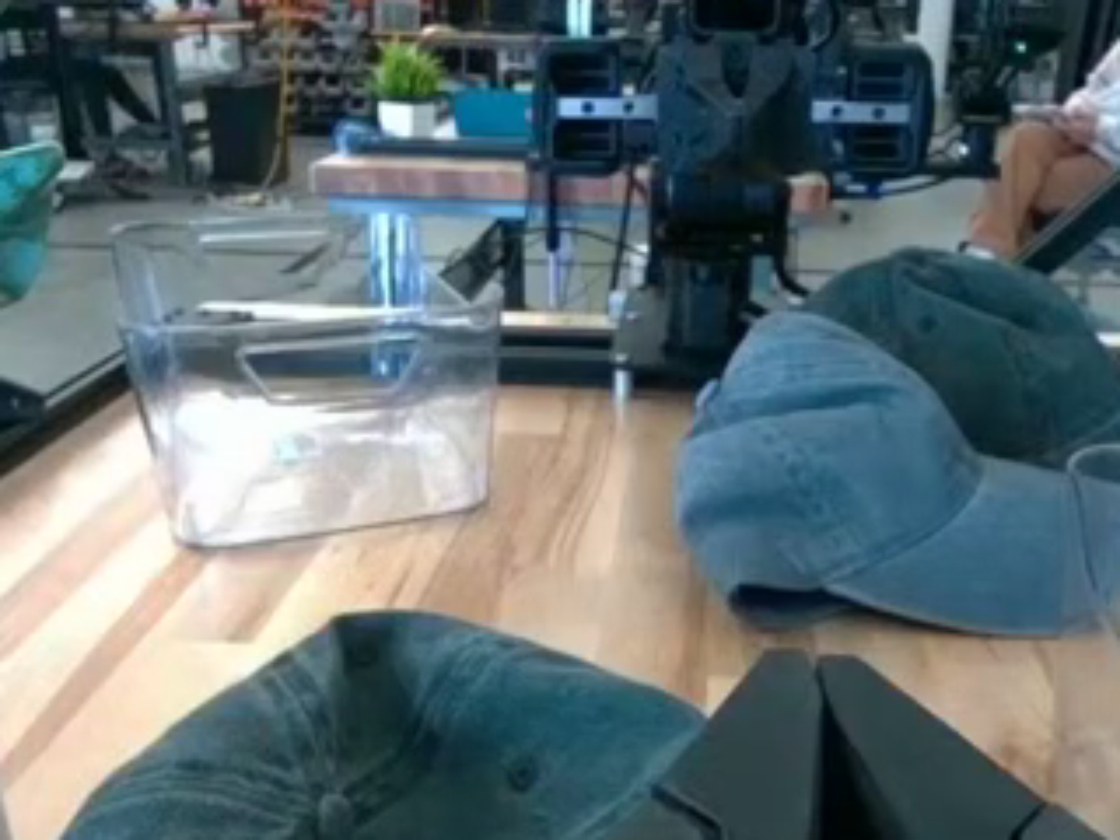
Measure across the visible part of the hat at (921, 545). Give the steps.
Actual size ≈ 18.7 cm
Edges: (697, 415), (1065, 630)
Size in pixels = √((1065 - 697)² + (630 - 415)²) = 426 px
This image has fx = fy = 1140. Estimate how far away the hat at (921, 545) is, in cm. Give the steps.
Depth = focal length × actual size / size in pixels = 1140 × 18.7 / 426 = 50.0 cm
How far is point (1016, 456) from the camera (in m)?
0.632
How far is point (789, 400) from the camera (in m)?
0.517
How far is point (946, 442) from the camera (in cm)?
51.4
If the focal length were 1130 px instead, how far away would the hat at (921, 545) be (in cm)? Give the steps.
Depth = focal length × actual size / size in pixels = 1130 × 18.7 / 426 = 49.6 cm
